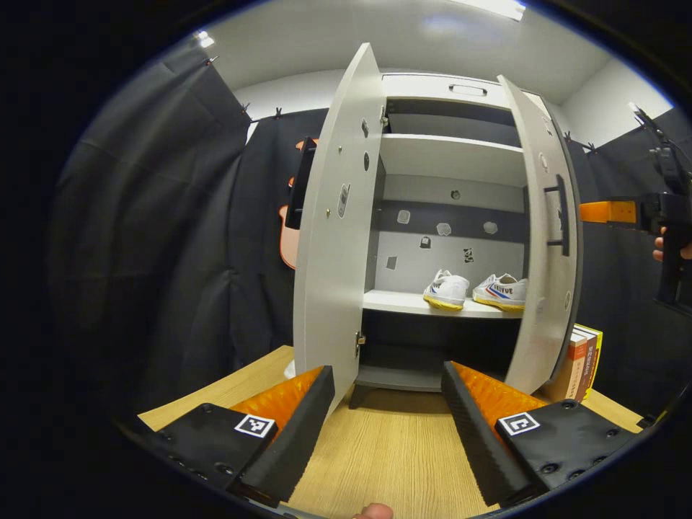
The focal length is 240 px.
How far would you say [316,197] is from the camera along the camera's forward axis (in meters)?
0.235

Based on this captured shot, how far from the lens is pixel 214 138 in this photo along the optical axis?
75.8 centimetres

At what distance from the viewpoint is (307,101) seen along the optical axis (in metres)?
1.077

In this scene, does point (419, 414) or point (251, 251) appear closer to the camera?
point (419, 414)

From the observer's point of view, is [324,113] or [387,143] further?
[324,113]

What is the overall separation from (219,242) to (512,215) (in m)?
1.139

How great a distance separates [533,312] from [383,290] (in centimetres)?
55.9

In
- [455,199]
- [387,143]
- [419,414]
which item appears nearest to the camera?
[419,414]

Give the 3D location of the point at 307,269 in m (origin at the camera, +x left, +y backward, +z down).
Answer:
(0.040, -0.233, 0.012)

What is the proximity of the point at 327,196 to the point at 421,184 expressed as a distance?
1.879ft

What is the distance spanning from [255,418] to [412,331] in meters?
0.686

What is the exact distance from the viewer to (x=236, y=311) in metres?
0.941

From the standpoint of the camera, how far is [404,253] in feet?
2.413

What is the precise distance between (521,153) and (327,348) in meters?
0.662

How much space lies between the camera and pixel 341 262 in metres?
0.329

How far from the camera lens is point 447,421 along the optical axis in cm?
39.0

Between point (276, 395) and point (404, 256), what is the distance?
68.2 cm

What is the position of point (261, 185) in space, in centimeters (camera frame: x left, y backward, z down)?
(42.4, -101.8, -40.1)

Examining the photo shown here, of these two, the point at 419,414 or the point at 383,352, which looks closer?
the point at 419,414

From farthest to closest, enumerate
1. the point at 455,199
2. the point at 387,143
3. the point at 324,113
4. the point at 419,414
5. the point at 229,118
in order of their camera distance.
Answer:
the point at 324,113 > the point at 229,118 > the point at 455,199 > the point at 387,143 > the point at 419,414

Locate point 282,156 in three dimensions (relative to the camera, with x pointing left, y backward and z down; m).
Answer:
(0.342, -1.029, -0.580)

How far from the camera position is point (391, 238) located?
749 mm

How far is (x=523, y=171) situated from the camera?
489mm
